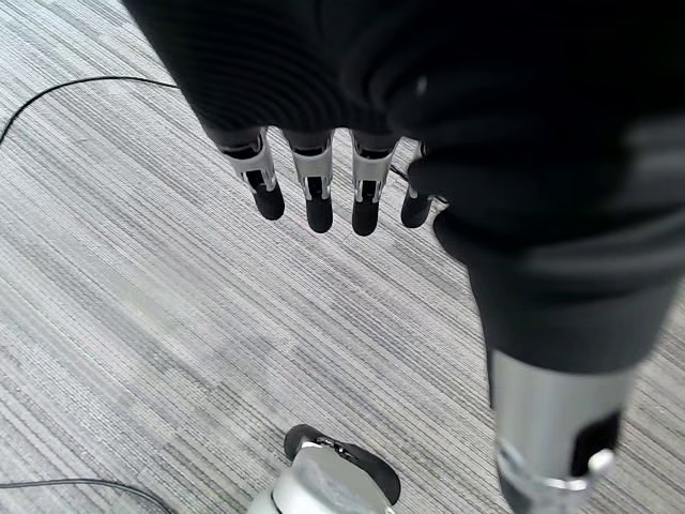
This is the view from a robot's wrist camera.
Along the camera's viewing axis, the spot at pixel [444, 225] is 2.6 in out.
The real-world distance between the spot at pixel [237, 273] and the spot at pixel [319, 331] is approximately 6.7 in.
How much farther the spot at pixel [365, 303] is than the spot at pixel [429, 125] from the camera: 20.6 in.
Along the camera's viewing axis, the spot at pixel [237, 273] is 22.1 in out.
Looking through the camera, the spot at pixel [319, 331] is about 21.7 in away.
